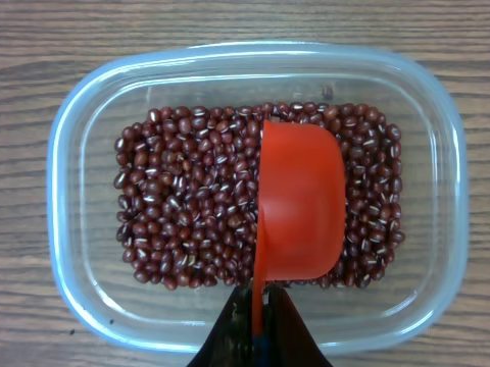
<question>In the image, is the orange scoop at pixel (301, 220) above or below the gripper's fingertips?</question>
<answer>Above.</answer>
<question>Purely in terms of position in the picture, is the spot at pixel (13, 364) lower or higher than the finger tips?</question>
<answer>Lower.</answer>
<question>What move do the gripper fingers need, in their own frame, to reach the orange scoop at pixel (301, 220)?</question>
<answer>Right by 1.0 centimetres; up by 1.8 centimetres; forward by 1.7 centimetres.</answer>
